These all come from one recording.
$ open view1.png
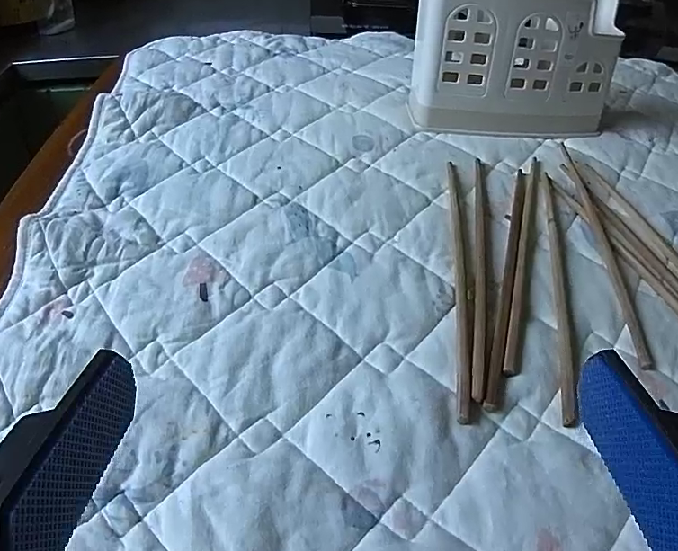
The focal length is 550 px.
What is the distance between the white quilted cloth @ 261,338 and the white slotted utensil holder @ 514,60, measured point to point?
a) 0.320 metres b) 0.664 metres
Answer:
a)
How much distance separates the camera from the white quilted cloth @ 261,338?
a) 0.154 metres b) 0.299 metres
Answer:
b)
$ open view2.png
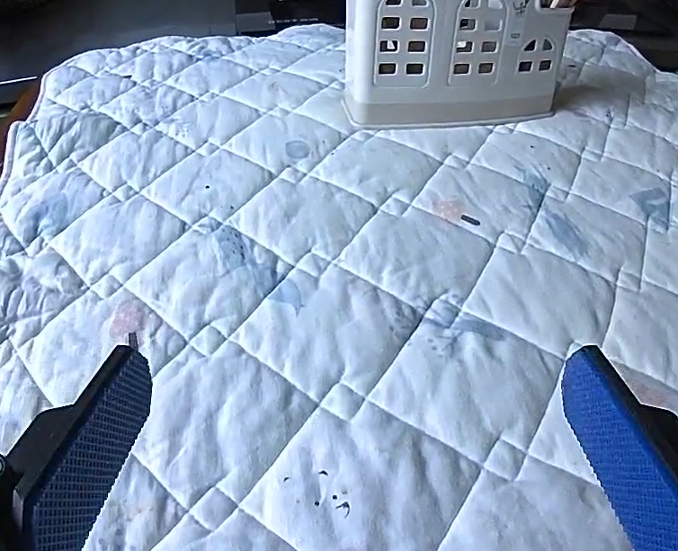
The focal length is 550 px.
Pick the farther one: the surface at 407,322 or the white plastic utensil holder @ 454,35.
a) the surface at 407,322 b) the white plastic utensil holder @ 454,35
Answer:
b)
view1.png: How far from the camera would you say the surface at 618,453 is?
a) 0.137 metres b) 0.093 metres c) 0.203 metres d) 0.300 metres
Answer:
b)
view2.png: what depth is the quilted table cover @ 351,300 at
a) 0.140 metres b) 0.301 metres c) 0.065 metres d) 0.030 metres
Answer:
b)
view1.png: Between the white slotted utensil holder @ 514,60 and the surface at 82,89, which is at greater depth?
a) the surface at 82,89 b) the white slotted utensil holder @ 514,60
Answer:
a)
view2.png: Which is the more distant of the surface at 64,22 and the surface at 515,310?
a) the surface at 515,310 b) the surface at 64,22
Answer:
b)
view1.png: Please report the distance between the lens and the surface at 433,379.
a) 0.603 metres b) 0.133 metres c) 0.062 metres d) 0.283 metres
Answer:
d)
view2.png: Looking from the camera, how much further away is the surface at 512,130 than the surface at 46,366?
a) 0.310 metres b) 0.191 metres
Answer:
b)
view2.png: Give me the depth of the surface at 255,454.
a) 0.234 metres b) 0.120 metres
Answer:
a)
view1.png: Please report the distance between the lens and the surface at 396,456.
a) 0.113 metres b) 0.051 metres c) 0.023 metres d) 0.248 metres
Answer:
d)
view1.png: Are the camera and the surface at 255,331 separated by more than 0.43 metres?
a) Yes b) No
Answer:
b)
